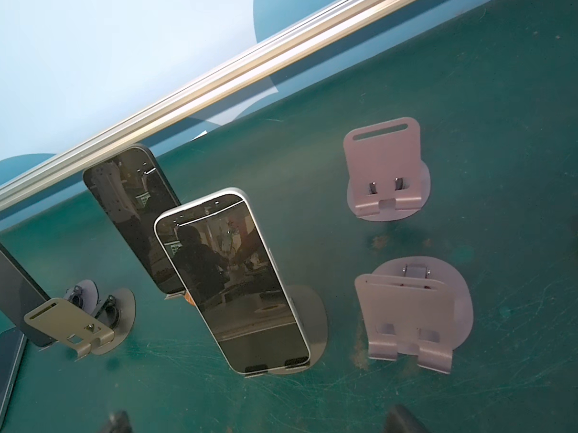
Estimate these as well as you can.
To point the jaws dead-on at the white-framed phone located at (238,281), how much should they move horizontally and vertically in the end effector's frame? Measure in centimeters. Move the gripper 0.8 cm to the left and 4.1 cm down.
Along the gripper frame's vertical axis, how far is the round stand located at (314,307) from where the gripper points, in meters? The gripper's vertical error to the round stand located at (314,307), expressed in its own frame, is 0.110 m down.
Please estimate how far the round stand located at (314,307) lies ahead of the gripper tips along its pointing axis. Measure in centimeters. It's 19.5 cm.
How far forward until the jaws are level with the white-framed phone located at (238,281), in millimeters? I'd say 134 mm.
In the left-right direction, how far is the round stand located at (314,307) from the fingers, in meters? 0.065 m to the right, approximately.
